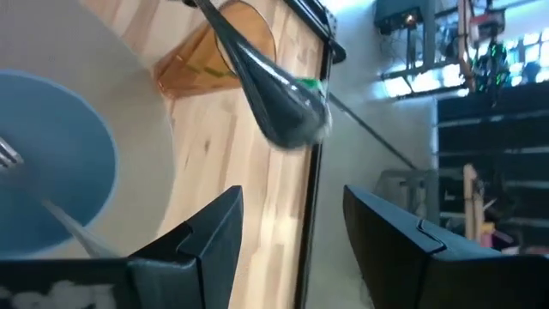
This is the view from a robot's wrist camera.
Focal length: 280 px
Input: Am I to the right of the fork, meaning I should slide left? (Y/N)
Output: Y
